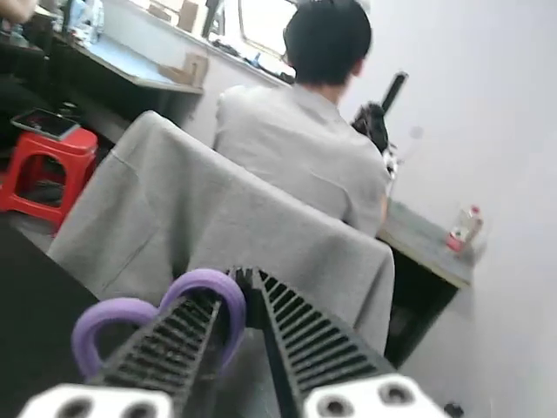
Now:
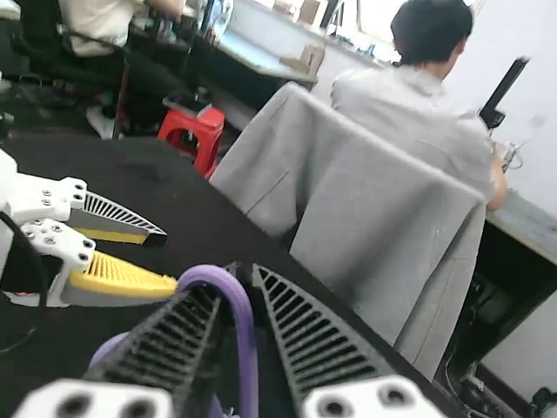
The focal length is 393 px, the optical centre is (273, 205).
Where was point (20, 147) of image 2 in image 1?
out of view
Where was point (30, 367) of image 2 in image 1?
out of view
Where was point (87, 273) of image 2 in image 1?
out of view
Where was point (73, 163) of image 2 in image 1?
out of view
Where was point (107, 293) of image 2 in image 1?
out of view
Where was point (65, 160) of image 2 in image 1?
out of view
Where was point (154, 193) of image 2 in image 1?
out of view
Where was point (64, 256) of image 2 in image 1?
out of view
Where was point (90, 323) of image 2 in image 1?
out of view
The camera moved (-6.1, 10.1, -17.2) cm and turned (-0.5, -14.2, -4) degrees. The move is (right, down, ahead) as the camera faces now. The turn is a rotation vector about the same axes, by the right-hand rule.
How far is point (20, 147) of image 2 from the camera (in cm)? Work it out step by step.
In image 1: out of view, so can't triangulate
Depth by eye ≈ 67.7 cm
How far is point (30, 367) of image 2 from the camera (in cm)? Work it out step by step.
In image 1: out of view, so can't triangulate
Depth by eye ≈ 38.8 cm
